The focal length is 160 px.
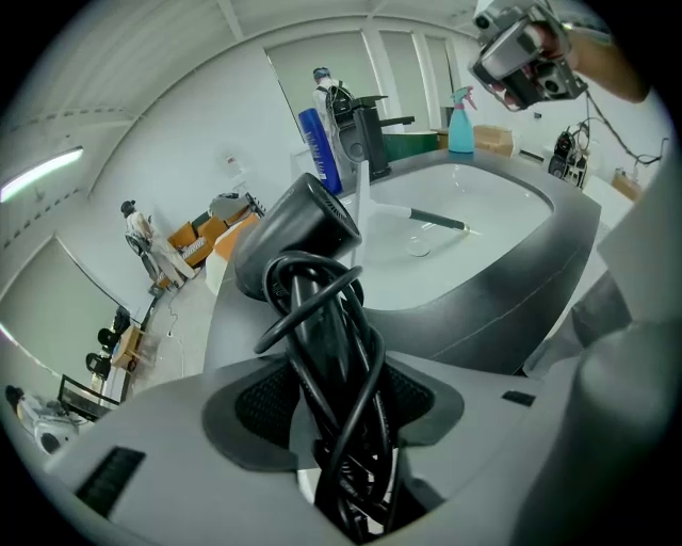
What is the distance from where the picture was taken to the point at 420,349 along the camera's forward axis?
0.109m

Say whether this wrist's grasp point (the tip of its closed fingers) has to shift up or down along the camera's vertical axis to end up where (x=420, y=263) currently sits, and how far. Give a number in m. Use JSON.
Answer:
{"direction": "up", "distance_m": 0.073}

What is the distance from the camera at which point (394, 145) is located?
1.945m

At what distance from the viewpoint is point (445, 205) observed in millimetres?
353

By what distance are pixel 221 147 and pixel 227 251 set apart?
190.2cm

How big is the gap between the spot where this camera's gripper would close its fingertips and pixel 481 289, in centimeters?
12.6

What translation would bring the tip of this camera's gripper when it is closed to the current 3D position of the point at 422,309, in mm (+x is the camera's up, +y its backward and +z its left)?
(22, -16, -63)

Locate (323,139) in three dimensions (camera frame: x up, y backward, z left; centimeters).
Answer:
(26.7, -26.5, 3.0)

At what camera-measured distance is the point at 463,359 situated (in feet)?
0.298

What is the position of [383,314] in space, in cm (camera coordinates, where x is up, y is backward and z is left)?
(-3.6, -13.5, -3.9)

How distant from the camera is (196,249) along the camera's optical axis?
208.2 cm

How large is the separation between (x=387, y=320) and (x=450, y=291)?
63 millimetres

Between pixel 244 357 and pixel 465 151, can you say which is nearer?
pixel 244 357

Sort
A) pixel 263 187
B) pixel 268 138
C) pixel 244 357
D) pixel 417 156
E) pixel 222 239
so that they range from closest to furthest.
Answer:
pixel 244 357 → pixel 417 156 → pixel 222 239 → pixel 268 138 → pixel 263 187

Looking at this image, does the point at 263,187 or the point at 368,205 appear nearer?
the point at 368,205

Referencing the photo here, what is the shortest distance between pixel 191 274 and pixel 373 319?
329.9 cm

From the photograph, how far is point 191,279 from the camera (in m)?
2.272

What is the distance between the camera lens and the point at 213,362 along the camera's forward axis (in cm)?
14.8

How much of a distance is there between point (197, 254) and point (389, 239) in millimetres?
3014

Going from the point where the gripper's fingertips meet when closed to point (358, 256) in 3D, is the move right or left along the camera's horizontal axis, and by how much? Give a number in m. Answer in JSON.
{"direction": "right", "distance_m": 0.032}

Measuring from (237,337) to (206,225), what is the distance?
2.771 meters

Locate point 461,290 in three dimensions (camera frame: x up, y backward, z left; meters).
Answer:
(-0.016, -0.123, -0.110)

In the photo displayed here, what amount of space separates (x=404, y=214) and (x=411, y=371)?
29.8 centimetres

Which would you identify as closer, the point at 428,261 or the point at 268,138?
the point at 428,261

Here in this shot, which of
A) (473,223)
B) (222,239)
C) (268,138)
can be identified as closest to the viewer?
(473,223)

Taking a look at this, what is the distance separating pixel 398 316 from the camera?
13.0 cm

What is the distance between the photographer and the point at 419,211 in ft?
0.978
